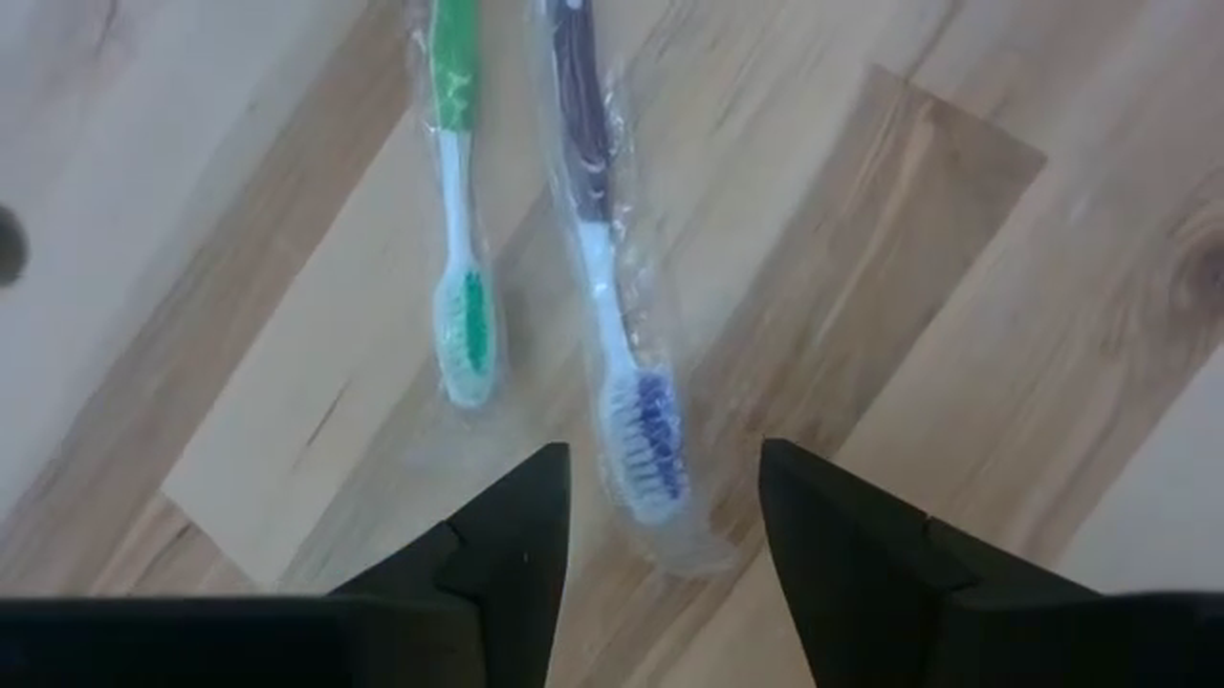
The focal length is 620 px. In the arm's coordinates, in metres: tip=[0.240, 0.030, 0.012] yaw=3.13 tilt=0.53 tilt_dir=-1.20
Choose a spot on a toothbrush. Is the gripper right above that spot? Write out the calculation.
Toothbrush: pixel (639, 408)
Where the gripper would land: (681, 456)
Error right in the image ~ -0.007 m
Error up in the image ~ 0.010 m
Image right, in the arm's axes = (cos(yaw), sin(yaw)) = (cos(3.13), sin(3.13)) = (-1.000, 0.012)
Image up, in the arm's axes = (-sin(yaw), cos(yaw)) = (-0.012, -1.000)
Move = error right * image right + error up * image up = -0.007 * (-1.000, 0.012) + 0.010 * (-0.012, -1.000) = (0.007, -0.010) m
Target = tip + move = (0.240, 0.030) + (0.007, -0.010) = (0.247, 0.020) m
Distance to move = sqrt(0.007**2 + (-0.010)**2) = 0.012 m
Lined up (within 0.02 m)? 0.012 < 0.02, so yes
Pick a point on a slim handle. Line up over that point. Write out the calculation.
Slim handle: pixel (584, 146)
Where the gripper would land: (681, 456)
Error right in the image ~ -0.021 m
Error up in the image ~ 0.069 m
Image right, in the arm's axes = (cos(yaw), sin(yaw)) = (cos(3.13), sin(3.13)) = (-1.000, 0.012)
Image up, in the arm's axes = (-sin(yaw), cos(yaw)) = (-0.012, -1.000)
Move = error right * image right + error up * image up = -0.021 * (-1.000, 0.012) + 0.069 * (-0.012, -1.000) = (0.020, -0.069) m
Target = tip + move = (0.240, 0.030) + (0.020, -0.069) = (0.260, -0.039) m
Distance to move = sqrt(0.020**2 + (-0.069)**2) = 0.072 m
Lined up already (within 0.02 m)? 0.072 >= 0.02, so no
